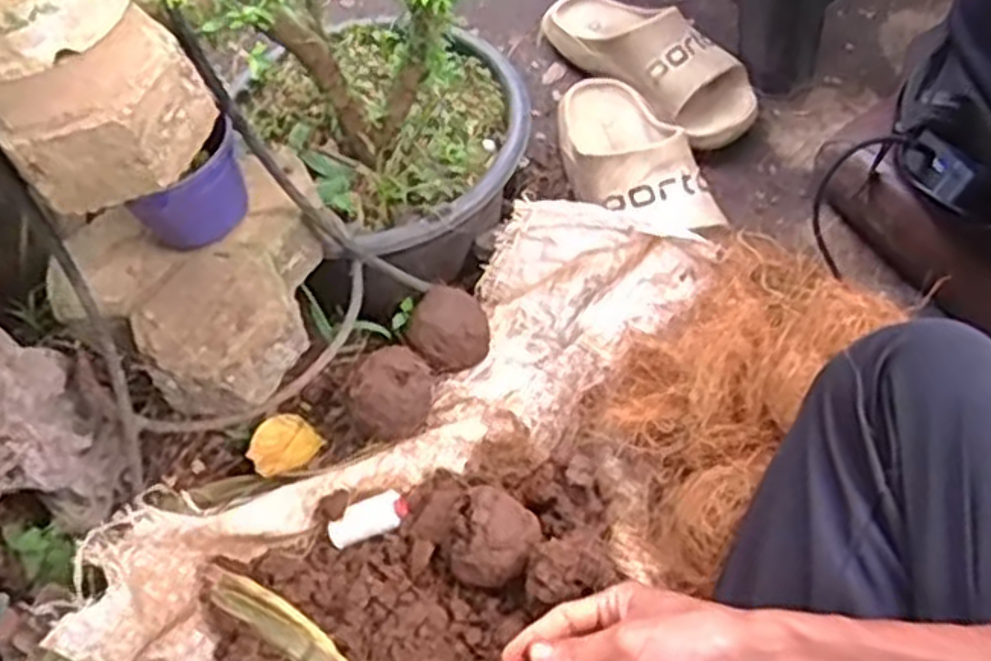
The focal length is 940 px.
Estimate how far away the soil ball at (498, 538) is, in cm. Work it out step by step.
Opposite edges: (516, 499), (463, 586)
Physical size ≈ 6.9 cm
Apparent size = √((516 − 463)² + (586 − 499)²) = 102 px
Distance from the camera = focal length × physical size / apparent size = 940 × 6.9 / 102 = 63.6 cm
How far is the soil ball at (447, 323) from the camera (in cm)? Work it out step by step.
Opposite edges: (447, 285), (447, 374)
Physical size ≈ 7.2 cm
Apparent size = 374 − 285 = 89 px
Distance from the camera = focal length × physical size / apparent size = 940 × 7.2 / 89 = 76.0 cm
